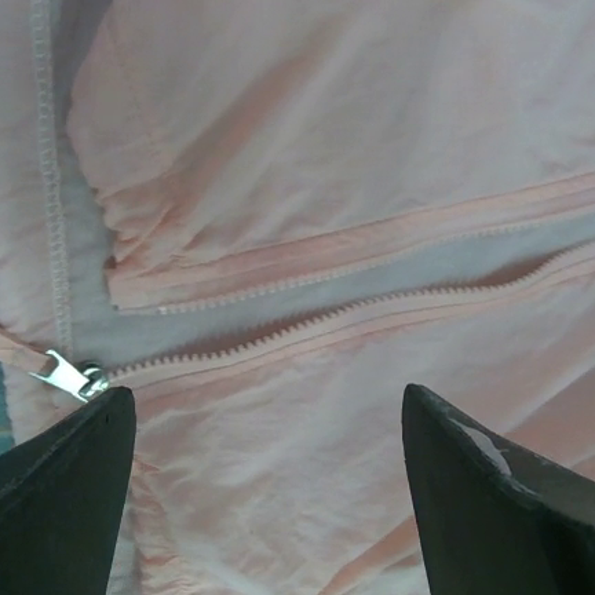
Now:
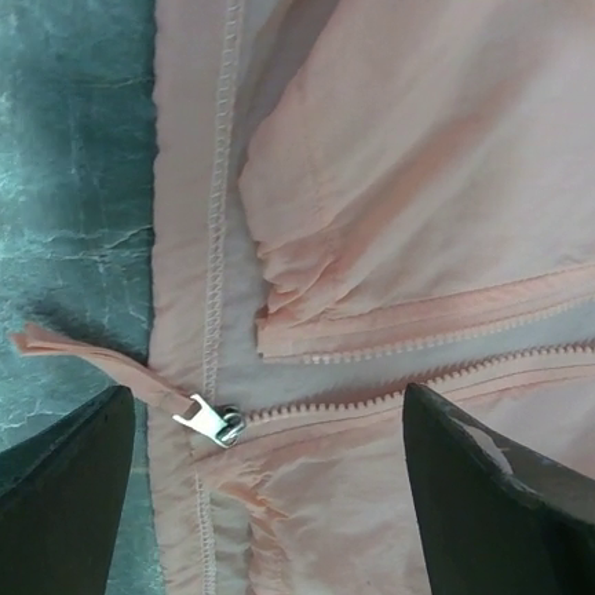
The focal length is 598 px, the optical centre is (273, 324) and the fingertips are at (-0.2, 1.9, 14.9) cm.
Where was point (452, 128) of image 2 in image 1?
[279, 71]
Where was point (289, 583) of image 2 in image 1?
[170, 537]
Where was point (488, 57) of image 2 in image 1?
out of view
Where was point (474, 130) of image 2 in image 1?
[301, 72]
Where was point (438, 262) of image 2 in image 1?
[284, 207]
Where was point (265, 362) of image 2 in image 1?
[121, 315]
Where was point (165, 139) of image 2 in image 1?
out of view
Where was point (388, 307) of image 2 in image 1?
[239, 253]
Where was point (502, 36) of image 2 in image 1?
out of view
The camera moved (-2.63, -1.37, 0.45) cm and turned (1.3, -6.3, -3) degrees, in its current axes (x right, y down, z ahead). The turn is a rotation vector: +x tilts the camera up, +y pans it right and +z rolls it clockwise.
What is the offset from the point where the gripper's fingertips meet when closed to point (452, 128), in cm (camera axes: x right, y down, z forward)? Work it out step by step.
In image 1: (279, 71)
Lens distortion: small
With the camera's turn undone = (279, 71) rotated by (-1.3, 6.3, 3) degrees = (358, 87)
Disparity in x = 358 - 452 = -94 px
Pixels from centre = 358 - 273 = 85 px
Depth = (focal length * move right - pixels from centre * move ahead) / disparity = (598 * (-2.63) - 85 * 0.45) / (-94) = (-1572.74 - 38.25) / (-94) = -1610.99 / (-94) = 17.1 cm
Right of the camera = (x - centre x) * depth / focal length = (452 - 273) * 17.1 / 598 = 5.1 cm
Down from the camera = (y - centre y) * depth / focal length = (128 - 324) * 17.1 / 598 = -5.6 cm
From the fingertips = (right, down, depth) - fingertips = (5.1, -5.6, 17.1) - (-0.2, 1.9, 14.9) = (5.3, -7.5, 2.2) cm
Would the fingertips close on that exact spot? no
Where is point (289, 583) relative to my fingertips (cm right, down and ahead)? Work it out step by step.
In image 1: (170, 537)
Lens distortion: small
With the camera's turn undone = (170, 537) rotated by (-1.3, 6.3, 3) degrees = (225, 545)
Disparity in x = 225 - 289 = -64 px
Pixels from centre = 225 - 273 = -48 px
Depth = (focal length * move right - pixels from centre * move ahead) / disparity = (598 * (-2.63) - (-48) * 0.45) / (-64) = (-1572.74 - (-21.6)) / (-64) = -1551.14 / (-64) = 24.2 cm
Right of the camera = (x - centre x) * depth / focal length = (289 - 273) * 24.2 / 598 = 0.6 cm
Down from the camera = (y - centre y) * depth / focal length = (583 - 324) * 24.2 / 598 = 10.5 cm
From the fingertips = (right, down, depth) - fingertips = (0.6, 10.5, 24.2) - (-0.2, 1.9, 14.9) = (0.8, 8.6, 9.3) cm
Would the fingertips close on that exact spot? no
